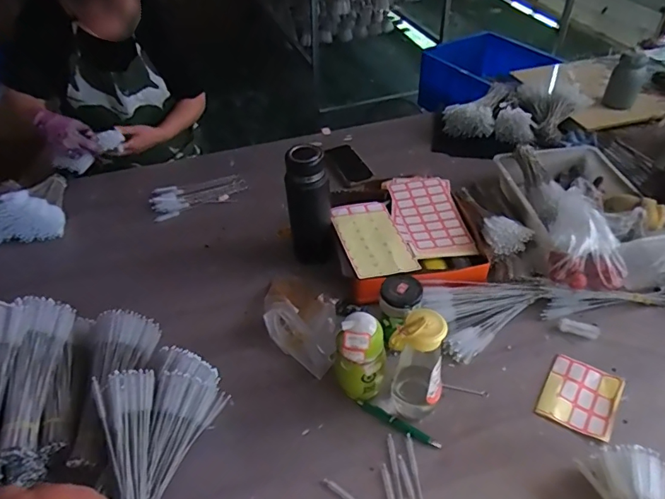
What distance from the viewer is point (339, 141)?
1265 mm

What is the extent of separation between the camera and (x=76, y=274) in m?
0.976

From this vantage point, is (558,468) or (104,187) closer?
(558,468)

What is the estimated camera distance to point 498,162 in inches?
42.90

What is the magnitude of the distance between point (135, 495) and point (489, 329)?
0.586 metres

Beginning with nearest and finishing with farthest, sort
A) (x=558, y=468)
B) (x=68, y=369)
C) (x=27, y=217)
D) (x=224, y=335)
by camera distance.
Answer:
1. (x=558, y=468)
2. (x=68, y=369)
3. (x=224, y=335)
4. (x=27, y=217)

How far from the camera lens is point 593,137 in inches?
47.79

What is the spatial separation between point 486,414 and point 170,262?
66.2 centimetres

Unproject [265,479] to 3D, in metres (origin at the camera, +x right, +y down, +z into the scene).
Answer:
(-0.092, 0.318, 0.664)

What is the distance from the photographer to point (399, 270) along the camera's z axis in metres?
0.861

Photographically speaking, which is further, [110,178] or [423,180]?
[110,178]

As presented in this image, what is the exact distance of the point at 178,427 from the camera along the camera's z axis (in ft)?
2.194

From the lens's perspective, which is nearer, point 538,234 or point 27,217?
point 538,234

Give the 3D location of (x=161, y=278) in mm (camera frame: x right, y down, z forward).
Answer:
(-345, 58, 963)

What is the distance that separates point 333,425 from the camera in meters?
0.721

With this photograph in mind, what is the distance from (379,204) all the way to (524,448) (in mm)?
517

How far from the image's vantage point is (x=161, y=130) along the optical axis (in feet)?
4.377

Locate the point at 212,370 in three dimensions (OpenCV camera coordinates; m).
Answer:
(-0.187, 0.189, 0.748)

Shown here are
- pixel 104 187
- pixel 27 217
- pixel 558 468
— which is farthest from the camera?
pixel 104 187

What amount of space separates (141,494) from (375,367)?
0.348 meters

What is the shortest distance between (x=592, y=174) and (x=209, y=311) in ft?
2.939

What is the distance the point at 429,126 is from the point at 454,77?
80.4 centimetres

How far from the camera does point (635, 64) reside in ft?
4.148
